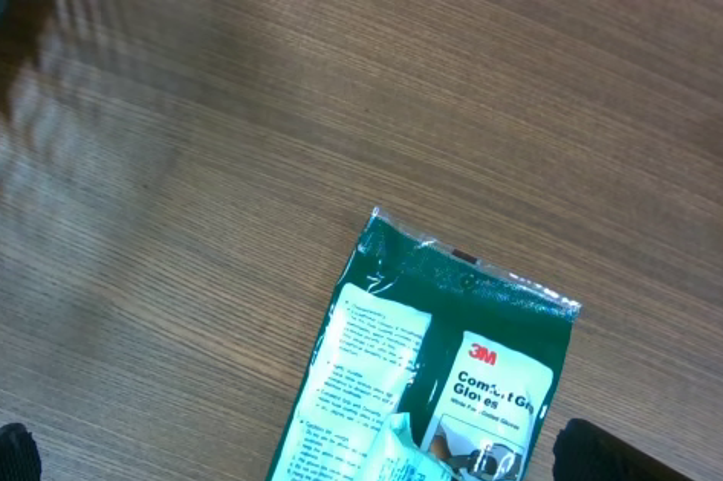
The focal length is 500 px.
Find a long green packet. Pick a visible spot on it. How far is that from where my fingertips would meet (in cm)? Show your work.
Where the fingertips would meet: at (293, 451), depth ≈ 9.5 cm
Long green packet: at (444, 336), depth ≈ 27.1 cm
Forward = object depth - fingertip depth = 27.1 - 9.5 = 17.6 cm
Right of the fingertips ≈ 8.0 cm
Down from the fingertips ≈ -0.1 cm
Distance = √(forward² + right² + down²) = √(17.6² + 8.0² + (-0.1)²) = 19.3 cm
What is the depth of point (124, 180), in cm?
28.4
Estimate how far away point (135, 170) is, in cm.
28.6
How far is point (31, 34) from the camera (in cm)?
29.4
